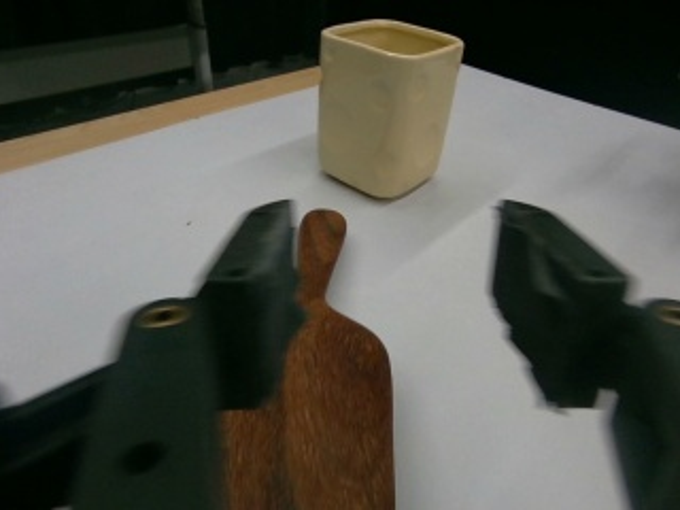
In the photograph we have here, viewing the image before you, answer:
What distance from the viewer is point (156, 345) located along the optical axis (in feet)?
0.23

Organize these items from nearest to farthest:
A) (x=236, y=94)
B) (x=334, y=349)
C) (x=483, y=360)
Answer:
(x=334, y=349) < (x=483, y=360) < (x=236, y=94)

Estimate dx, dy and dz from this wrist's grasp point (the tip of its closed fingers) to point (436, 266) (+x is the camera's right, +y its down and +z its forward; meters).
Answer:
(0.048, 0.006, 0.191)

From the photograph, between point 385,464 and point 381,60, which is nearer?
point 385,464

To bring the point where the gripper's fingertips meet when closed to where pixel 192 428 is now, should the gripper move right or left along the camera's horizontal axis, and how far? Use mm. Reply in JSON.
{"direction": "left", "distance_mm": 33}

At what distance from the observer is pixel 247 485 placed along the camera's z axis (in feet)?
0.49

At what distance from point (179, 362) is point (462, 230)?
294 millimetres

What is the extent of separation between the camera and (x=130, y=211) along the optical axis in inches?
12.98

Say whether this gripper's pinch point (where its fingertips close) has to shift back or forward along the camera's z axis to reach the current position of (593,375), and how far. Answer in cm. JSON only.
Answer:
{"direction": "back", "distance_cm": 3.3}

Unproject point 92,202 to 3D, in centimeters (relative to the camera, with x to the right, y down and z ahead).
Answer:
(-17.4, -3.7, 33.5)

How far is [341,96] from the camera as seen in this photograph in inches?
12.74

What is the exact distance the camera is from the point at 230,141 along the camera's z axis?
422mm

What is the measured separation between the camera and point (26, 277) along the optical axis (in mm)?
273

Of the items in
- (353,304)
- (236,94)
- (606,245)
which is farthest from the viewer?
(236,94)

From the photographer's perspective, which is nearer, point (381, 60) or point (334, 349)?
point (334, 349)

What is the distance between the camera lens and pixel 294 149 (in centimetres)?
41.7

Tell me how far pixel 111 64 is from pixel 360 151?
5.138 feet

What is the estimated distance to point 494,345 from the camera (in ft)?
0.83

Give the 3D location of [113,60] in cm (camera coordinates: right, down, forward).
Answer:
(-75.1, -64.8, 157.1)

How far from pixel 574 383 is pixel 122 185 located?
351 mm

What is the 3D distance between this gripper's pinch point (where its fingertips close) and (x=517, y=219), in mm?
28

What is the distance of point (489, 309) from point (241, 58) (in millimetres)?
2417

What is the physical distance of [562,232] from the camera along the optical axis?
0.291 ft

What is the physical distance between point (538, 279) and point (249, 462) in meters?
0.12

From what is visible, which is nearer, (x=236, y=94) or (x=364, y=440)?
(x=364, y=440)

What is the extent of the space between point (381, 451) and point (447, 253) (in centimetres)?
17.4

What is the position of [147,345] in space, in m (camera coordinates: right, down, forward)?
(-0.028, 0.013, 0.069)
